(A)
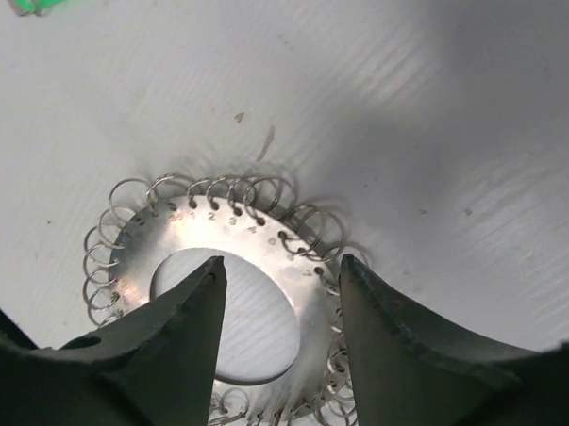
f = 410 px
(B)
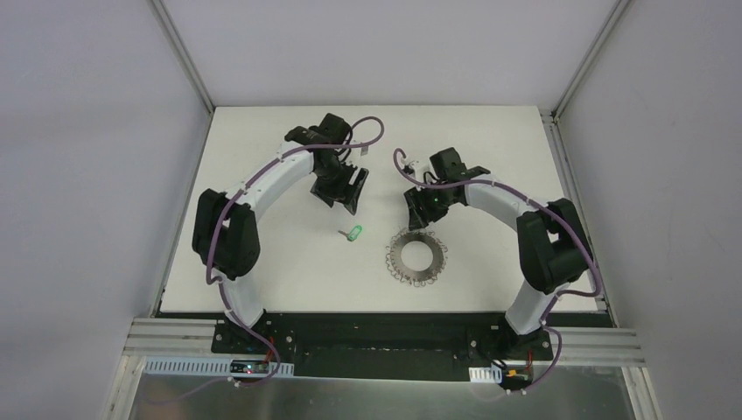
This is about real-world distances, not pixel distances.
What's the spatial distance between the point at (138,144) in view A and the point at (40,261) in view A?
117 mm

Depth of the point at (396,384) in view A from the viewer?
74 mm

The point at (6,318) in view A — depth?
298 mm

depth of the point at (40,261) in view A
253 mm

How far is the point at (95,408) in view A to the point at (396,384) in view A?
51 mm

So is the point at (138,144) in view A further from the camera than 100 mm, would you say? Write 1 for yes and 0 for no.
1

